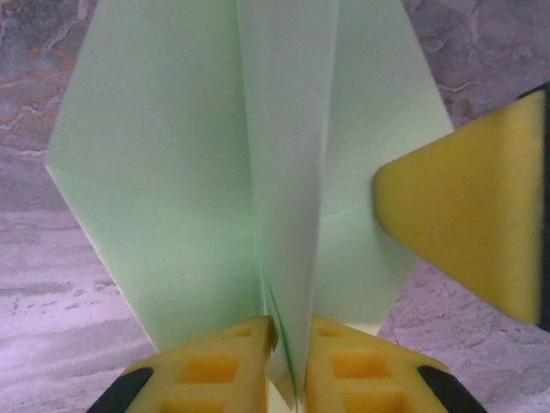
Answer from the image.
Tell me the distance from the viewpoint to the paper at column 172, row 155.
3.3 inches.
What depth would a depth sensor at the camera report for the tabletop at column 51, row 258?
3.5 inches.
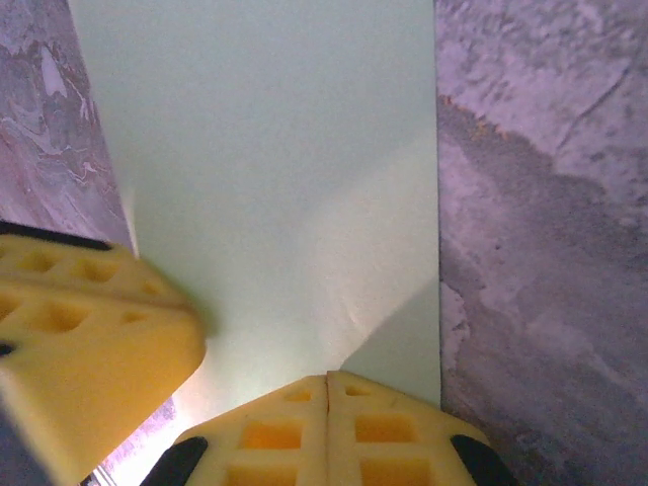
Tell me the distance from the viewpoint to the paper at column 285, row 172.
3.2 inches.
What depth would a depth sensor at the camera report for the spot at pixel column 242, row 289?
4.1 inches.
